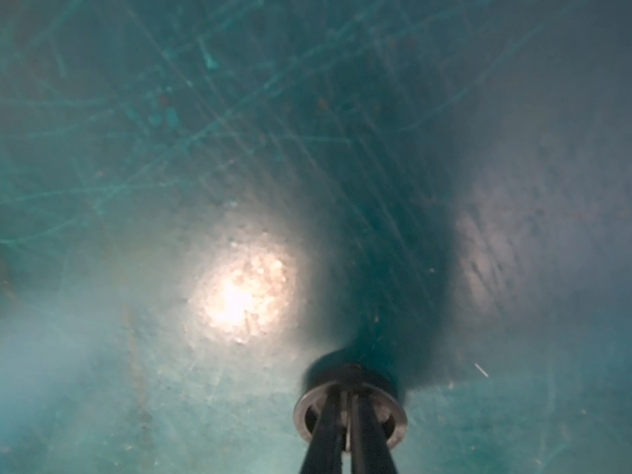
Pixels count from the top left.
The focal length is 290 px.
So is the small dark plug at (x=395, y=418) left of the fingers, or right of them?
Right
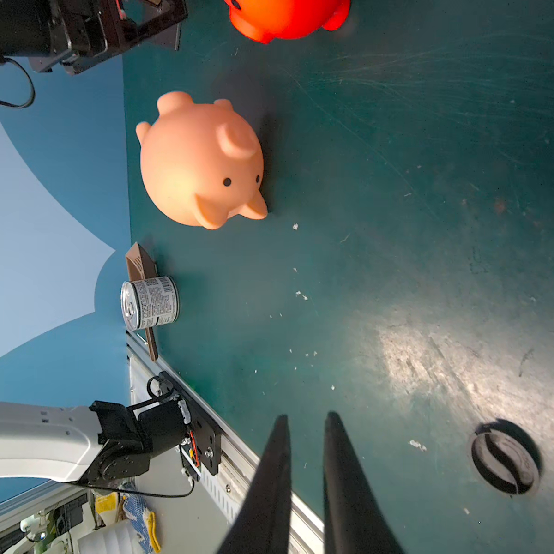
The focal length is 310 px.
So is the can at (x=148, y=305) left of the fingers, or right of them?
Left
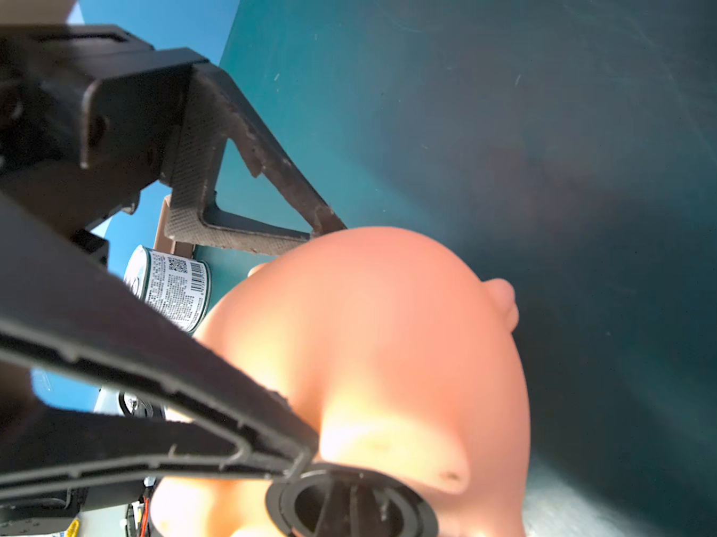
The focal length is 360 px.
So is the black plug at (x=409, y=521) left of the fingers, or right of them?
Right
